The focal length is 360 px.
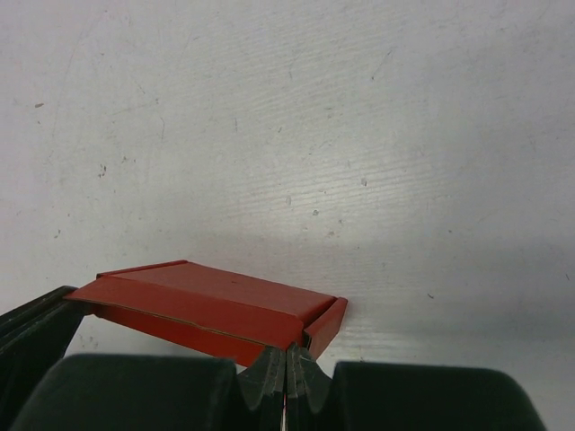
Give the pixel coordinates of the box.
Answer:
(216, 301)

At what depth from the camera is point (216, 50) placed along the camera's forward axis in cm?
26.5

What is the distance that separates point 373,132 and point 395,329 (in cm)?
12.3

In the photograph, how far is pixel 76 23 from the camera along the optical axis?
1.047 feet

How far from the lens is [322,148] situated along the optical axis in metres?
0.23

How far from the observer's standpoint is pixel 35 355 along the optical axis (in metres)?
0.17

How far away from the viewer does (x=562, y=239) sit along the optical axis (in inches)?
7.28

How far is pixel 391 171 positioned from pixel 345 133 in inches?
1.51

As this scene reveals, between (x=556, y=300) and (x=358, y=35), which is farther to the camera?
(x=358, y=35)

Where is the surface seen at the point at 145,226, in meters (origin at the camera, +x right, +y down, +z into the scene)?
(-0.112, 0.010, 0.284)

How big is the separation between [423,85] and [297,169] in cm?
9.3

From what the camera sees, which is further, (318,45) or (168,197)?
(168,197)

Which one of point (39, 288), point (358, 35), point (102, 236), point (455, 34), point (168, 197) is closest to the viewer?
point (455, 34)

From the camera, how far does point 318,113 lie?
235 mm

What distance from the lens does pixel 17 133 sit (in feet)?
1.13

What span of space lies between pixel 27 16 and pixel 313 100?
315mm

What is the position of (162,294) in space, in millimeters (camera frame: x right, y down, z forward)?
(-61, 40, 173)

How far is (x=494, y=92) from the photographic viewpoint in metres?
0.20
